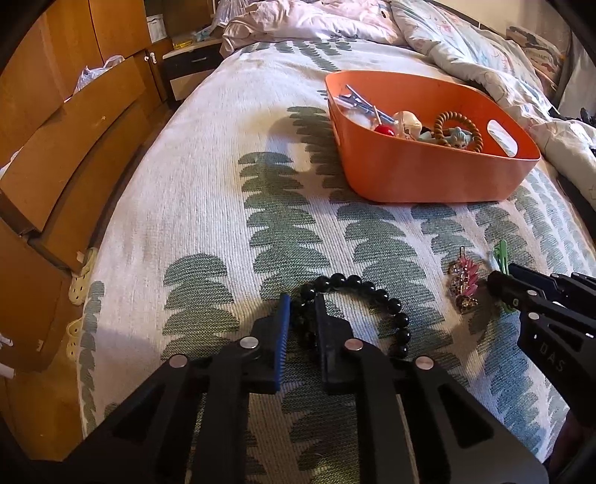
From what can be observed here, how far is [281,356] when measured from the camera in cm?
7.5

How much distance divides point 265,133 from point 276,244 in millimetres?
132

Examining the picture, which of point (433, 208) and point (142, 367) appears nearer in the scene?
point (142, 367)

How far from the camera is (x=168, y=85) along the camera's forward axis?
3.514ft

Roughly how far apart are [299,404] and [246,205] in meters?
0.133

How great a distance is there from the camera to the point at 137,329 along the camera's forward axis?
0.115 metres

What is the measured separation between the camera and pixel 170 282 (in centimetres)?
13.2

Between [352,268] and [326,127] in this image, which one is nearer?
[352,268]

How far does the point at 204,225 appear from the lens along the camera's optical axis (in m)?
0.153

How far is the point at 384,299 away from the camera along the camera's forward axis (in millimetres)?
125

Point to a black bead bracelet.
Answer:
(376, 294)

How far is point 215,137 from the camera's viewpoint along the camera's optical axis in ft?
0.702

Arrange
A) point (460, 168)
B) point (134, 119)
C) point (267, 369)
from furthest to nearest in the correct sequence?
point (134, 119)
point (460, 168)
point (267, 369)

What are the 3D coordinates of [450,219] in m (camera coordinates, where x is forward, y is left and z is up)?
(0.165, -0.129, 0.020)

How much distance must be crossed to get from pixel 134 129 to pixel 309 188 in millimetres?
1098

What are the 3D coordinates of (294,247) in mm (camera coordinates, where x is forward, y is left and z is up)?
(145, 3, -3)

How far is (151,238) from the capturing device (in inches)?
6.08
